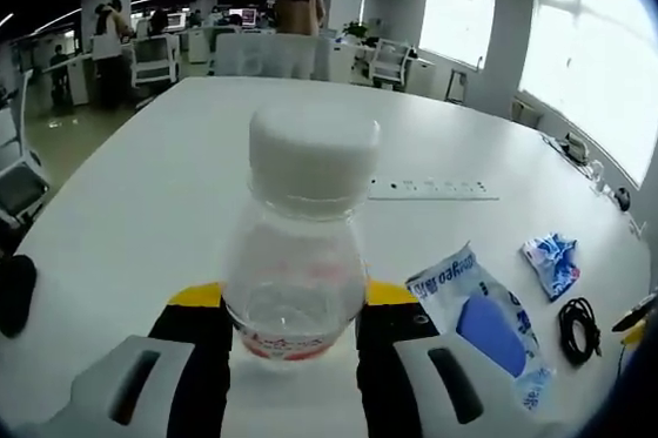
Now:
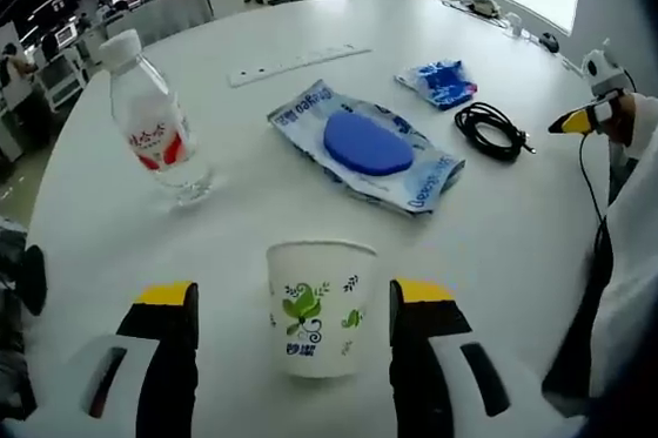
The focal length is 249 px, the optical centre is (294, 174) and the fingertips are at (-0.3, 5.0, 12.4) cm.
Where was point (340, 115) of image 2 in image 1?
[477, 298]
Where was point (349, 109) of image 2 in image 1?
[485, 291]
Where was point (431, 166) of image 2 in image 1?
[533, 377]
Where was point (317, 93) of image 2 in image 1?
[463, 260]
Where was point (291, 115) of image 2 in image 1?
[432, 285]
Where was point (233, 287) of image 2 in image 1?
out of view
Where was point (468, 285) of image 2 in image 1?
out of view
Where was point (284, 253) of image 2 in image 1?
out of view
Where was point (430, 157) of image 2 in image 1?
[534, 367]
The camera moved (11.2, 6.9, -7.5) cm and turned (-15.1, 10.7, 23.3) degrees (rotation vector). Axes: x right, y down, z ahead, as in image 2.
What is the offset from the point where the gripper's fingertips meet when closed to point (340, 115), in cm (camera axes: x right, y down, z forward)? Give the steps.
Match in image 1: (477, 298)
Lens distortion: too large to triangulate
Estimated depth ≈ 29.4 cm
Right of the camera ≈ 5.6 cm
Down from the camera ≈ -7.2 cm
From the fingertips = (right, down, depth) - fingertips = (5.6, -7.2, 29.4) - (-0.3, 5.0, 12.4) = (5.9, -12.2, 17.0) cm
Between the fingers? no
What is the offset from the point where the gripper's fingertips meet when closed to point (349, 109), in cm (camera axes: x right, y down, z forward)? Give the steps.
Match in image 1: (485, 291)
Lens distortion: too large to triangulate
Estimated depth ≈ 30.4 cm
Right of the camera ≈ 7.0 cm
Down from the camera ≈ -8.3 cm
From the fingertips = (right, down, depth) - fingertips = (7.0, -8.3, 30.4) - (-0.3, 5.0, 12.4) = (7.3, -13.3, 18.0) cm
Between the fingers? no
